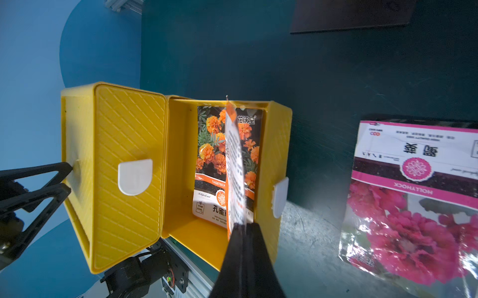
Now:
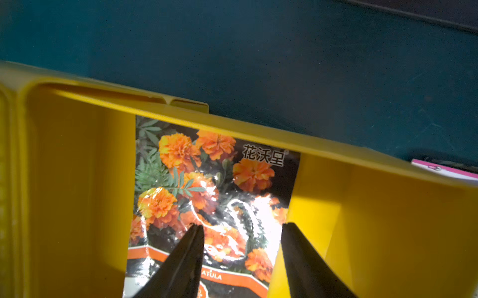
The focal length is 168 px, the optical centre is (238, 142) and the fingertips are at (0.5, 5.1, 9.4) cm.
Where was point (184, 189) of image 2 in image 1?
[216, 142]
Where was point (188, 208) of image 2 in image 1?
[218, 152]
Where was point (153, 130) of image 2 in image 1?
[203, 116]
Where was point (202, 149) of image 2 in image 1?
[221, 121]
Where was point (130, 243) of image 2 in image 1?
[195, 172]
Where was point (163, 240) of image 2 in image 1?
[209, 170]
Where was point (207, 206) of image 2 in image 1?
[225, 149]
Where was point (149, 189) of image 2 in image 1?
[203, 144]
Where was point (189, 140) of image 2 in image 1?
[216, 118]
